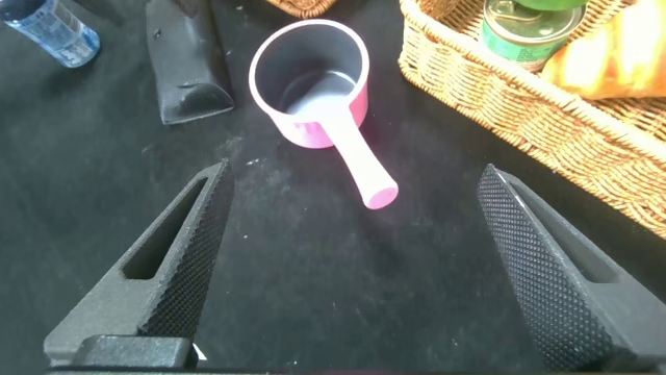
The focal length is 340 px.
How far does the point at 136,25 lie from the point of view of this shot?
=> 36.4 cm
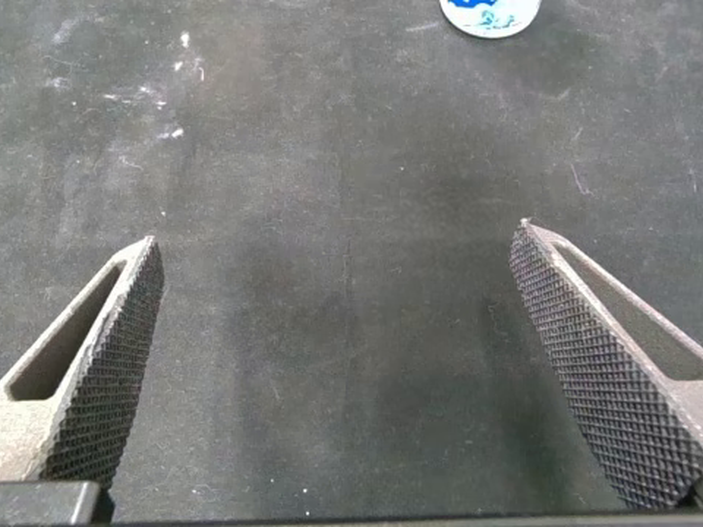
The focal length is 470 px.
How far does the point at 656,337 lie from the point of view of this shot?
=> 9.3 cm
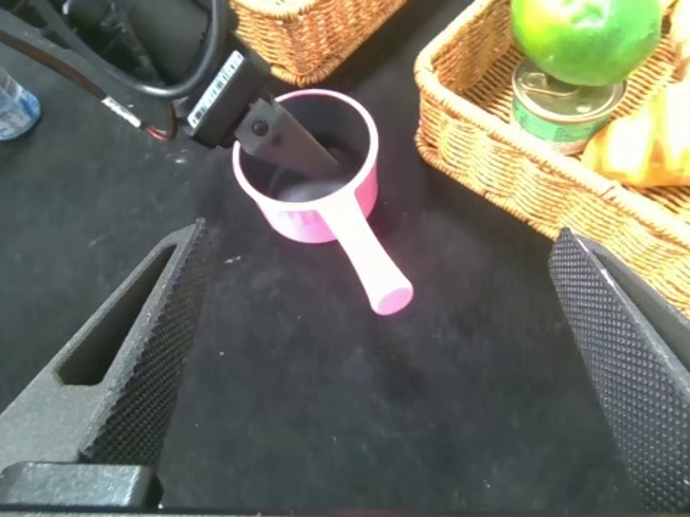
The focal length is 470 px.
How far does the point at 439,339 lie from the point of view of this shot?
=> 27.3 cm
